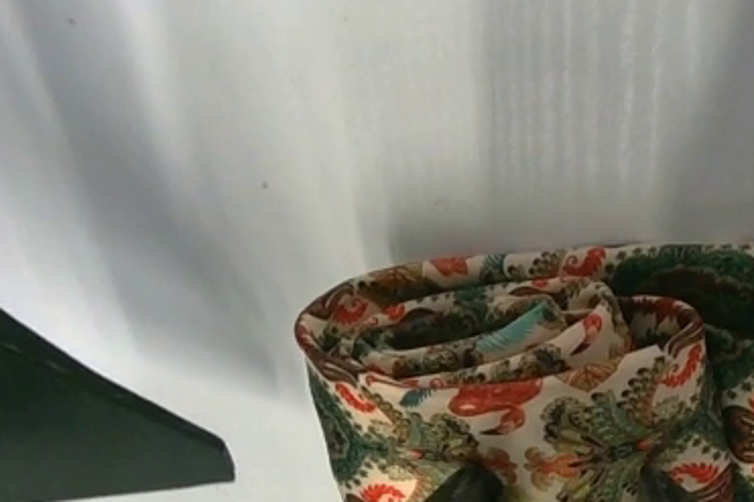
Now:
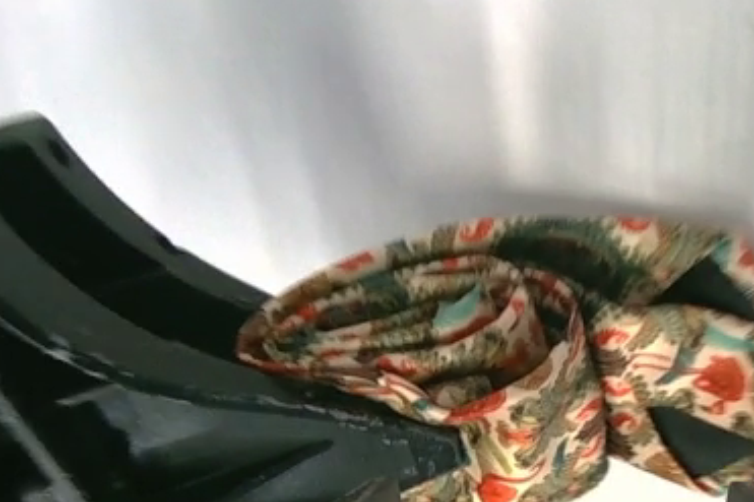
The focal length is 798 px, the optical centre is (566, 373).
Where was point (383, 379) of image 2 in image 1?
moved
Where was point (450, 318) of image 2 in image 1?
moved
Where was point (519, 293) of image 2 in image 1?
moved
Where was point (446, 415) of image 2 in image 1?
moved
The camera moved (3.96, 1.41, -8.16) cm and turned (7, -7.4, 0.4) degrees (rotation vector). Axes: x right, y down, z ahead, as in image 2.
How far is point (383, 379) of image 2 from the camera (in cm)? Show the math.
Match in image 1: it moved, so can't triangulate
Depth ≈ 19.4 cm
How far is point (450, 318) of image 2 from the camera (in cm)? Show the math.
Match in image 1: it moved, so can't triangulate
Depth ≈ 19.6 cm
